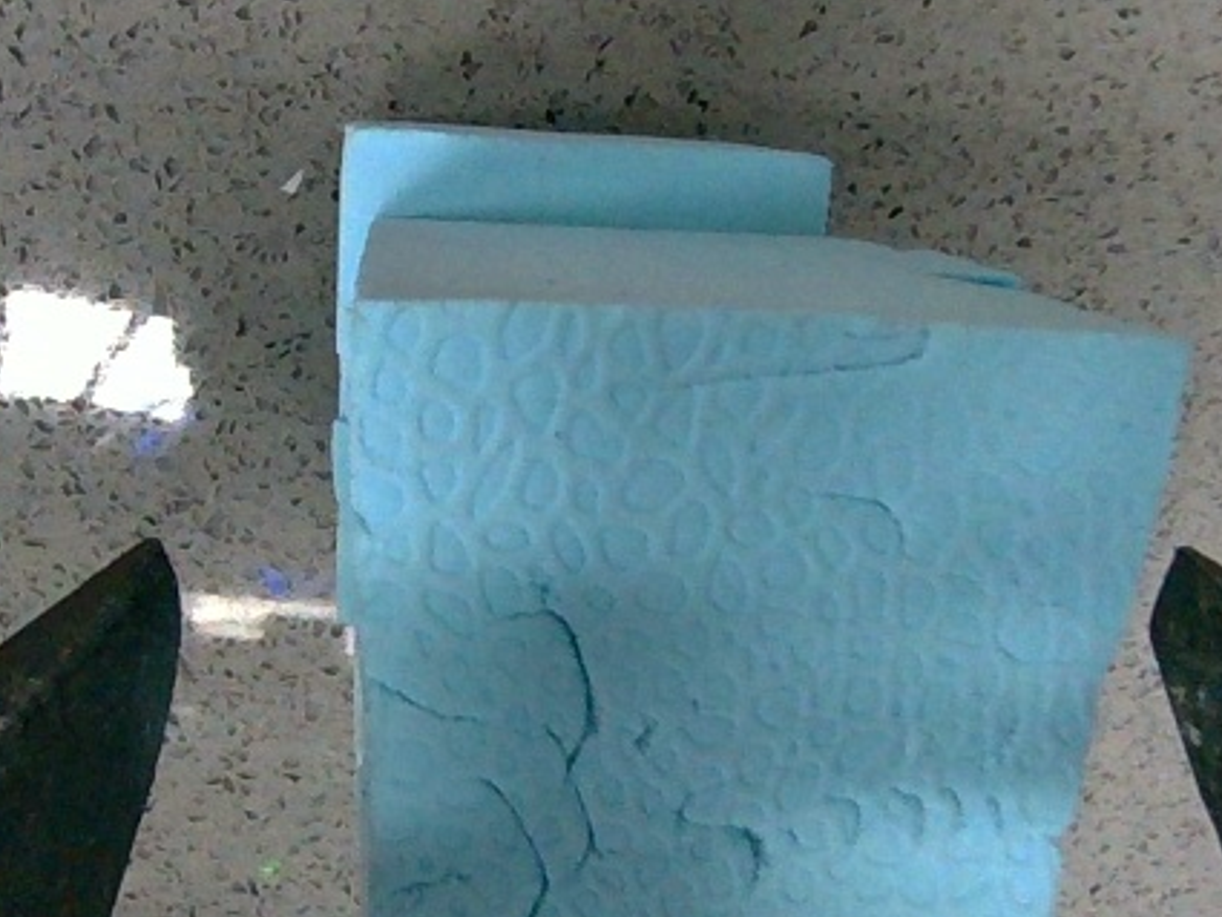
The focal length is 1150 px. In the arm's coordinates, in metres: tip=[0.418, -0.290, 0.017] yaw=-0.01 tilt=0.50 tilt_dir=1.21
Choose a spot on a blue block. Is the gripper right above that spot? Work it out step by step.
Blue block: pixel (743, 538)
Going straight down, the gripper lands at: (669, 590)
Error right in the picture ≈ -0.002 m
Error up in the picture ≈ 0.008 m
Picture right, in the arm's axes = (cos(yaw), sin(yaw)) = (cos(-0.01), sin(-0.01)) = (1.000, -0.010)
Picture up, in the arm's axes = (-sin(yaw), cos(yaw)) = (0.010, 1.000)
Move = error right · picture right + error up · picture up = -0.002 · (1.000, -0.010) + 0.008 · (0.010, 1.000) = (-0.002, 0.008) m
Goal = tip + move = (0.418, -0.290) + (-0.002, 0.008) = (0.416, -0.282) m
Length of the move = √((-0.002)² + 0.008²) = 0.008 m
Lined up (within 0.02 m)? 0.008 < 0.02, so yes
